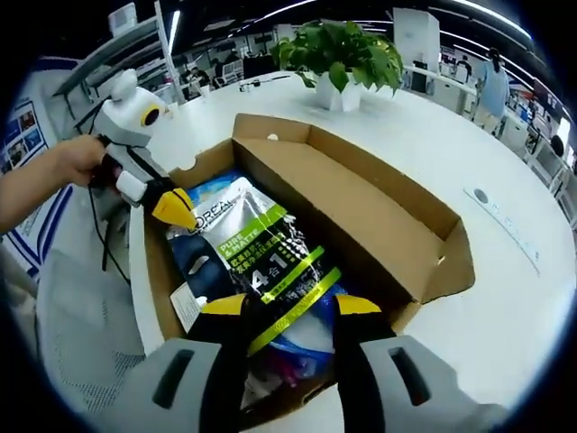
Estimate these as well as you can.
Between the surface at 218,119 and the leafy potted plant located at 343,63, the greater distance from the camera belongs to the surface at 218,119.
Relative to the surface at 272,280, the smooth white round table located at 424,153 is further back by 181 millimeters.
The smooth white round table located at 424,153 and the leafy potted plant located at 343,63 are 288 millimeters apart.
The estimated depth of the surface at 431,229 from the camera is 193 millimeters.
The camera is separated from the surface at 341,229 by 133 millimeters.
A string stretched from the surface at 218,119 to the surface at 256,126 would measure 446 millimeters.
